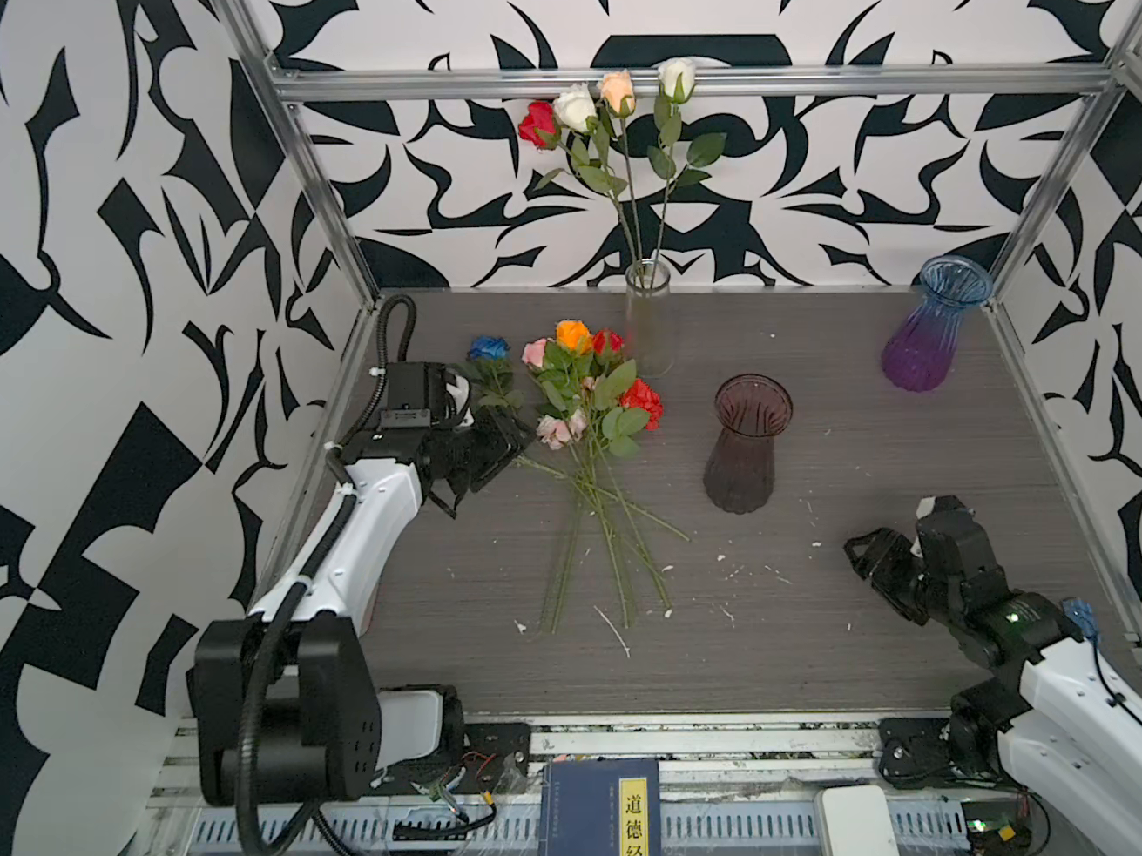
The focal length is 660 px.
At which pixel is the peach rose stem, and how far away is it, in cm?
(618, 90), 88.8 cm
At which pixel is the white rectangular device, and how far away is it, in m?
(858, 835), 0.664 m
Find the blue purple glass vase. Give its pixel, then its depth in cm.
(950, 285), 101.1 cm
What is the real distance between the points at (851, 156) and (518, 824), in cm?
103.3
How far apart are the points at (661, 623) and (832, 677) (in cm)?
22.0
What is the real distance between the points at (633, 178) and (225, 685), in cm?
74.6
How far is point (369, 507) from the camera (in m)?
0.536
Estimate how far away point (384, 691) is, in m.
0.589
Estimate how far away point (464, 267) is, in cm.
125.2
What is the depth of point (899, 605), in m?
0.765
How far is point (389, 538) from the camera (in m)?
0.554
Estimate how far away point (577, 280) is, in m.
1.282
